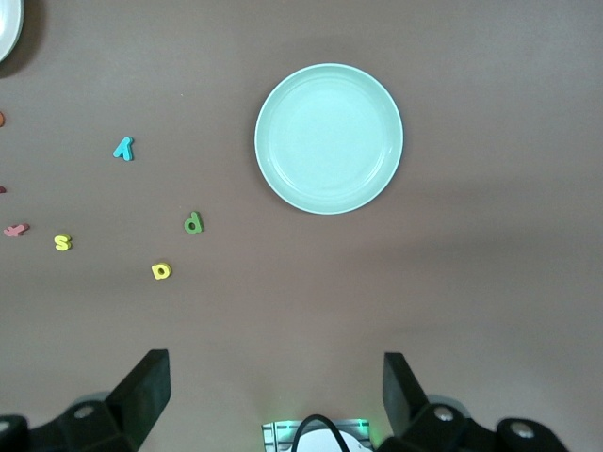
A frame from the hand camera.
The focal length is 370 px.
width of the blue plate in scene	7.8 in
the blue plate distance to camera	19.9 in
